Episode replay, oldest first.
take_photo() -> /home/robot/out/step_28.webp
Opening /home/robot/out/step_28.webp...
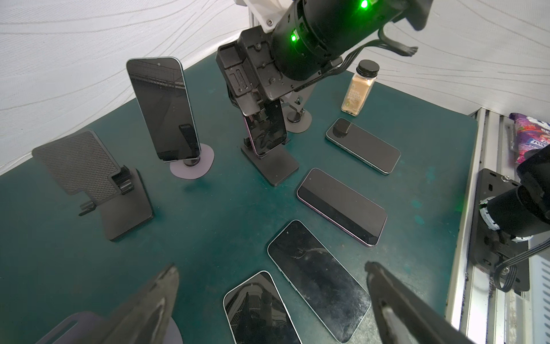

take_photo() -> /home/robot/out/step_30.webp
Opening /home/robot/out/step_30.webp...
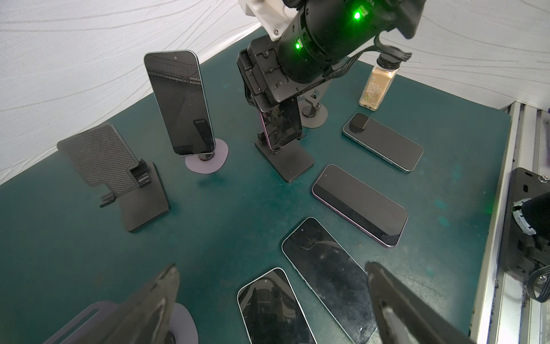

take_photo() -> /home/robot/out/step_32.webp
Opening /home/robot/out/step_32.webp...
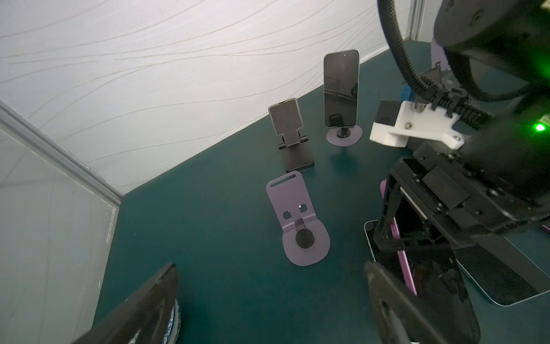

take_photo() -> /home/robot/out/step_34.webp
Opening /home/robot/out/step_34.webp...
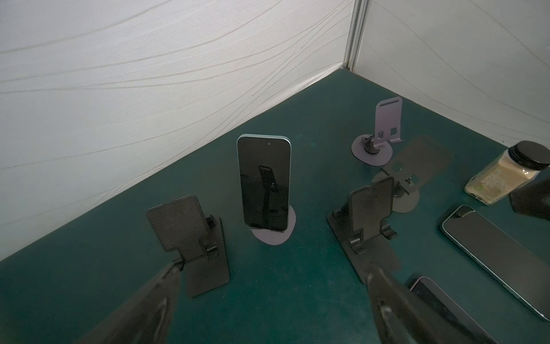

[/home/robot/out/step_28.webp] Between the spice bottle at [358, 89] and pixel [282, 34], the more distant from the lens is the spice bottle at [358, 89].
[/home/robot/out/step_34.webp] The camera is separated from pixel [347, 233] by 330 mm.
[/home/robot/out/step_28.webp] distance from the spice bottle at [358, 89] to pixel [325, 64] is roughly 292 mm
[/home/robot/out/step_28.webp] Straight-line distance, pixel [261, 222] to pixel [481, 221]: 364 mm.
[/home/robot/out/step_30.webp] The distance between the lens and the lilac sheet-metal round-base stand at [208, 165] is 376 mm.
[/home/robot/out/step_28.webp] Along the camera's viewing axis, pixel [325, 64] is 167 mm out.
